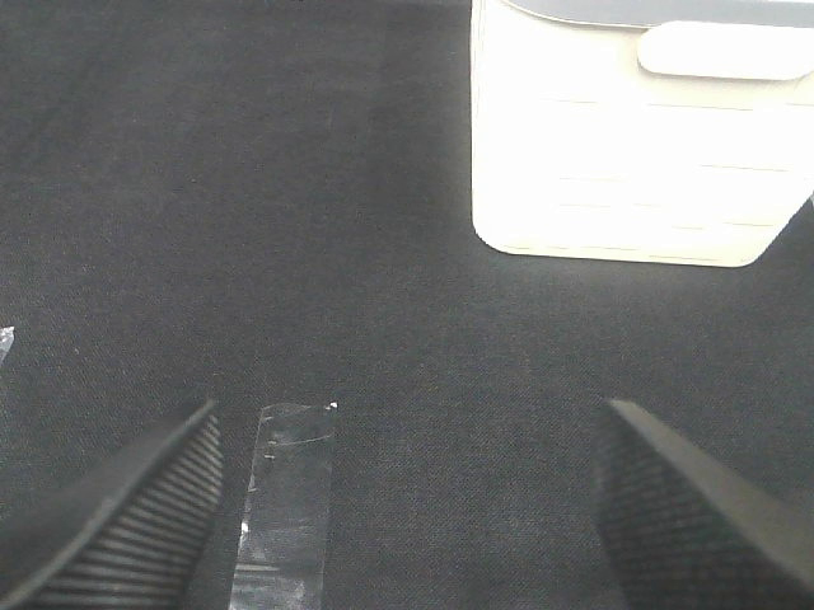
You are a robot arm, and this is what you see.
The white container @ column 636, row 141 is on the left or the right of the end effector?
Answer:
Horizontally, the white container is offset from the gripper to the right.
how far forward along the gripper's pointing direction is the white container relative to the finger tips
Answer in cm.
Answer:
Counting only the direction the gripper points, the white container is ahead of the jaw tips by 27.6 centimetres.
